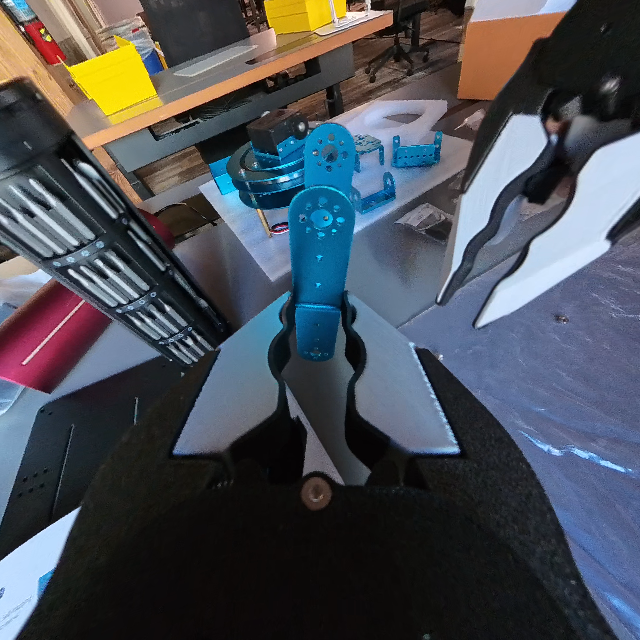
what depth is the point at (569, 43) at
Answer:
0.120 meters
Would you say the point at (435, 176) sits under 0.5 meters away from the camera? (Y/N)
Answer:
Y
